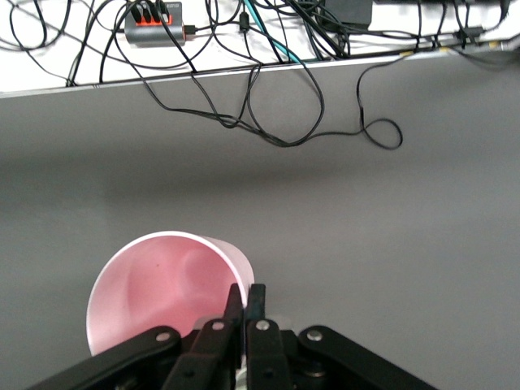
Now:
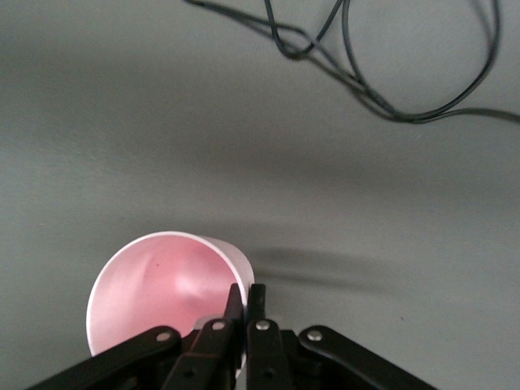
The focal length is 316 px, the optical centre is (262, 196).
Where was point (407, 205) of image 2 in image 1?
[302, 185]
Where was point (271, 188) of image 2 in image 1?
[235, 193]
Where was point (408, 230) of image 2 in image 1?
[305, 197]
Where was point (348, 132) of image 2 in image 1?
[266, 157]
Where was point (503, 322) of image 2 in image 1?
[359, 228]
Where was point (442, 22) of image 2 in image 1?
[296, 95]
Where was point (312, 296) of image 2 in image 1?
[269, 241]
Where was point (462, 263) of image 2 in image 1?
[334, 206]
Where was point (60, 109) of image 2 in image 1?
[116, 180]
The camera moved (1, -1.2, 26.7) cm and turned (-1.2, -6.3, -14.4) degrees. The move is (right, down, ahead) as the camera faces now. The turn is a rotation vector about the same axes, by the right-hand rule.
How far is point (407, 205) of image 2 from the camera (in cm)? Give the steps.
Match in image 1: (302, 185)
Lens distortion: small
Without the rotation = (302, 185) rotated by (1.2, 6.3, 14.4) degrees = (340, 193)
Disparity in x = 340 - 407 = -67 px
Pixels from centre = 340 - 262 = 78 px
Depth = (focal length * move right - pixels from centre * move ahead) / disparity = (316 * 1 - 78 * 26.7) / (-67) = (316 - 2082.6) / (-67) = -1766.6 / (-67) = 26.4 cm
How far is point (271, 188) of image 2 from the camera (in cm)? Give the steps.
Match in image 1: (235, 193)
Lens distortion: small
Without the rotation = (235, 193) rotated by (1.2, 6.3, 14.4) degrees = (272, 184)
Disparity in y = 184 - 188 = -4 px, too small to triangulate
Depth: about 26.9 cm
